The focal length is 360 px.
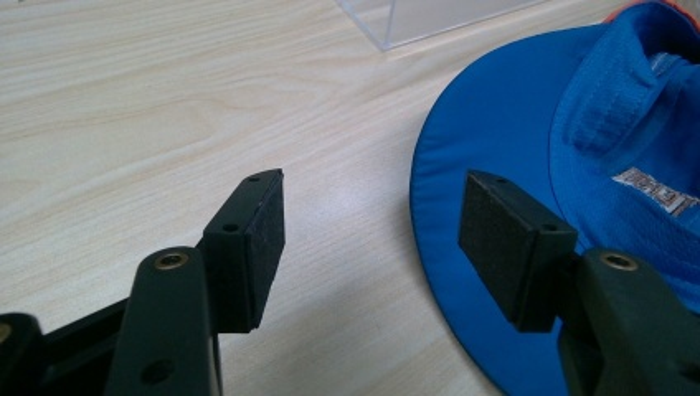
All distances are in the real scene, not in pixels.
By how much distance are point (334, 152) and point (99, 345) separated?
12.1cm

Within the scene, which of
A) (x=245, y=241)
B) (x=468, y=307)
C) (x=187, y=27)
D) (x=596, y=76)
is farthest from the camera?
(x=187, y=27)

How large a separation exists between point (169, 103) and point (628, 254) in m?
0.19

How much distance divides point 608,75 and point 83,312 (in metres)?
0.22

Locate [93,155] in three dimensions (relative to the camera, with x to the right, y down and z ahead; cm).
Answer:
(-11.2, -1.8, 15.5)

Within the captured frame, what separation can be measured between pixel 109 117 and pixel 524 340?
200mm

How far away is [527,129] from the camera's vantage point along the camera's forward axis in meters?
0.15

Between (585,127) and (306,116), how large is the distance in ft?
0.42

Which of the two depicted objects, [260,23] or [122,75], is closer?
[122,75]

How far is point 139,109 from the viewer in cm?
17.1

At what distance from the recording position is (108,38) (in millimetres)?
196

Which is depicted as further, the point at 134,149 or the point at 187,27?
the point at 187,27

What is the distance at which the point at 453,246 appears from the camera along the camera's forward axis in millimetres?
138

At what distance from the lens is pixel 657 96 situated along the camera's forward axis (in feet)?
0.54

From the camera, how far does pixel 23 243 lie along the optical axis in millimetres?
132

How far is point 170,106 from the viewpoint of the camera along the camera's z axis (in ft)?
0.57

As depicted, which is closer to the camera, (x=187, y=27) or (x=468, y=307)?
(x=468, y=307)

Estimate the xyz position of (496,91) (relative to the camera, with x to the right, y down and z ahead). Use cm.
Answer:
(6.0, -4.3, 14.4)

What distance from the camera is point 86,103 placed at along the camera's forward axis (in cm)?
17.1

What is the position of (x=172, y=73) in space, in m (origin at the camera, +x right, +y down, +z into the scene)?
(-0.092, -0.065, 0.186)

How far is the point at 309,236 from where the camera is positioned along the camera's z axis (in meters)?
0.14

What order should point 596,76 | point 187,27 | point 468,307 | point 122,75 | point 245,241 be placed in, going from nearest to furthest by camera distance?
1. point 245,241
2. point 468,307
3. point 596,76
4. point 122,75
5. point 187,27

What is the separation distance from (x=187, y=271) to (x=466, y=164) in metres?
0.11
